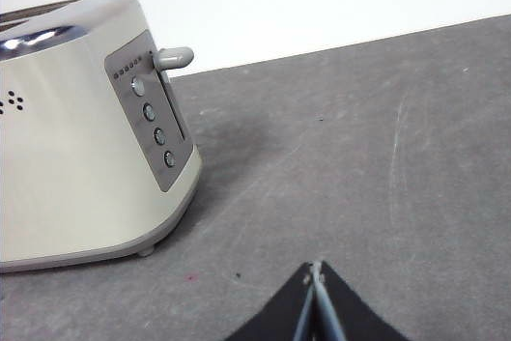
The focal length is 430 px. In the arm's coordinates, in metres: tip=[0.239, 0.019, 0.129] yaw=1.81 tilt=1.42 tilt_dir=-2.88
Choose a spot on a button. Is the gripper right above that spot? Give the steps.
Button: at (136, 83)
Going straight down, the gripper lands: below the image
Error right in the image ≈ -0.132 m
Error up in the image ≈ 0.227 m
Image right, in the arm's axes = (cos(yaw), sin(yaw)) = (cos(1.81), sin(1.81)) = (-0.237, 0.972)
Image up, in the arm's axes = (-sin(yaw), cos(yaw)) = (-0.972, -0.237)
Move = error right * image right + error up * image up = -0.132 * (-0.237, 0.972) + 0.227 * (-0.972, -0.237) = (-0.189, -0.182) m
Goal = tip + move = (0.239, 0.019) + (-0.189, -0.182) = (0.050, -0.163) m
Length of the move = sqrt((-0.189)^2 + (-0.182)^2) = 0.262 m
Lined up (within 0.02 m)? 0.262 >= 0.02, so no
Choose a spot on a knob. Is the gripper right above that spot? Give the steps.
Knob: at (168, 59)
Going straight down, the gripper lands: below the image
Error right in the image ≈ -0.112 m
Error up in the image ≈ 0.253 m
Image right, in the arm's axes = (cos(yaw), sin(yaw)) = (cos(1.81), sin(1.81)) = (-0.237, 0.972)
Image up, in the arm's axes = (-sin(yaw), cos(yaw)) = (-0.972, -0.237)
Move = error right * image right + error up * image up = -0.112 * (-0.237, 0.972) + 0.253 * (-0.972, -0.237) = (-0.219, -0.169) m
Goal = tip + move = (0.239, 0.019) + (-0.219, -0.169) = (0.020, -0.150) m
Length of the move = sqrt((-0.219)^2 + (-0.169)^2) = 0.277 m
Lined up (within 0.02 m)? 0.277 >= 0.02, so no
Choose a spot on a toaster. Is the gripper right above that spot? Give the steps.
Toaster: at (101, 161)
Going straight down, the gripper lands: below the image
Error right in the image ≈ -0.153 m
Error up in the image ≈ 0.179 m
Image right, in the arm's axes = (cos(yaw), sin(yaw)) = (cos(1.81), sin(1.81)) = (-0.237, 0.972)
Image up, in the arm's axes = (-sin(yaw), cos(yaw)) = (-0.972, -0.237)
Move = error right * image right + error up * image up = -0.153 * (-0.237, 0.972) + 0.179 * (-0.972, -0.237) = (-0.138, -0.191) m
Goal = tip + move = (0.239, 0.019) + (-0.138, -0.191) = (0.101, -0.172) m
Length of the move = sqrt((-0.138)^2 + (-0.191)^2) = 0.236 m
Lined up (within 0.02 m)? 0.236 >= 0.02, so no
